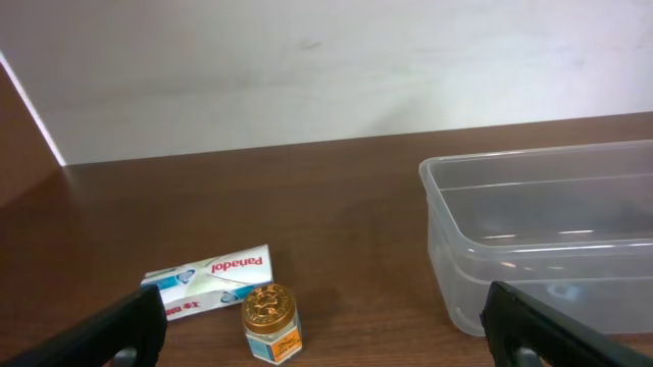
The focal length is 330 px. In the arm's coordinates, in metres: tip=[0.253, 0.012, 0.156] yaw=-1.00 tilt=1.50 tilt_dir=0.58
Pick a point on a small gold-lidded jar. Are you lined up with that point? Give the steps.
Small gold-lidded jar: at (271, 321)
Where the gripper would land, going straight down: below the picture
Error right in the picture ≈ -0.050 m
Error up in the picture ≈ 0.088 m
Picture right, in the arm's axes = (cos(yaw), sin(yaw)) = (cos(-1.00), sin(-1.00)) = (0.540, -0.841)
Picture up, in the arm's axes = (-sin(yaw), cos(yaw)) = (0.841, 0.540)
Move = error right * picture right + error up * picture up = -0.050 * (0.540, -0.841) + 0.088 * (0.841, 0.540) = (0.047, 0.090) m
Target = tip + move = (0.253, 0.012) + (0.047, 0.090) = (0.300, 0.102) m
Distance to move = sqrt(0.047^2 + 0.090^2) = 0.102 m
Lined up (within 0.02 m)? 0.102 >= 0.02, so no
